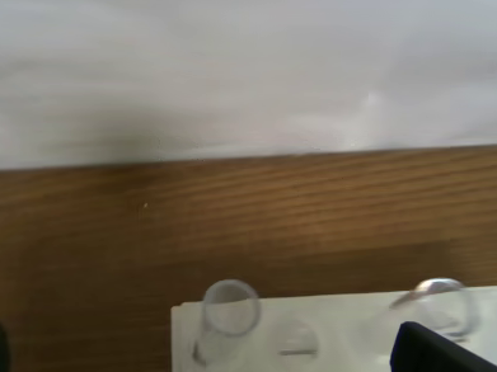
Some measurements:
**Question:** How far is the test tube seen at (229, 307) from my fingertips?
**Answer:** approx 60 millimetres

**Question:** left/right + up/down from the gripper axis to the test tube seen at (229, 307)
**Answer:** right: 9 millimetres, then down: 32 millimetres

